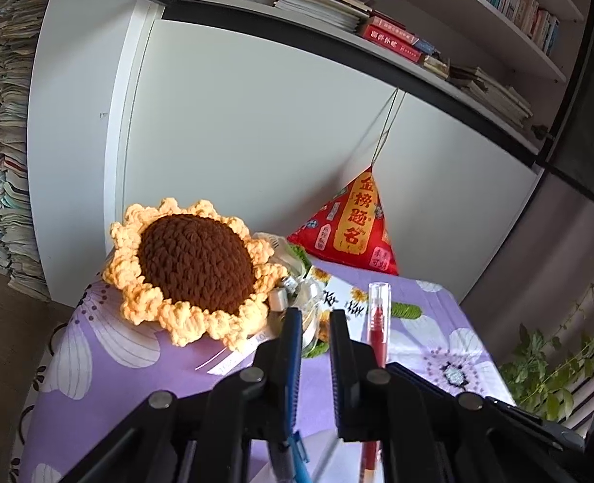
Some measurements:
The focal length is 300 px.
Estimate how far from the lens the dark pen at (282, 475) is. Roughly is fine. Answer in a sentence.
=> The dark pen at (282, 475) is at a depth of 10 centimeters.
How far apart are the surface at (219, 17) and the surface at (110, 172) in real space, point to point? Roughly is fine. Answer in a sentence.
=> Between the surface at (219, 17) and the surface at (110, 172), the distance is 37 centimeters.
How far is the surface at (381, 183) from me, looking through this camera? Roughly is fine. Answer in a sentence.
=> The range from the camera to the surface at (381, 183) is 63 centimeters.
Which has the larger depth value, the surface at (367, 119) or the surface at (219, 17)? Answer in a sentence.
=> Ranking the surface at (367, 119) and the surface at (219, 17) by depth, the farther comes out as the surface at (367, 119).
